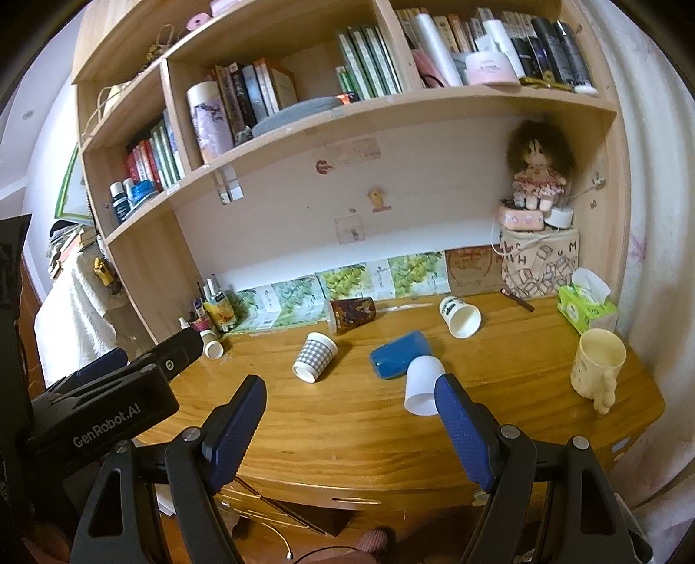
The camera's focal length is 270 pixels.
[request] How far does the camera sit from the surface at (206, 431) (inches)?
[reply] Somewhere near 2.9 in.
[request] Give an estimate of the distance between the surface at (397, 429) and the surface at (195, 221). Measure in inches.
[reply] Looks like 32.0 in.
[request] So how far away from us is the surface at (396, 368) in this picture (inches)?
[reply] Around 17.8 in.
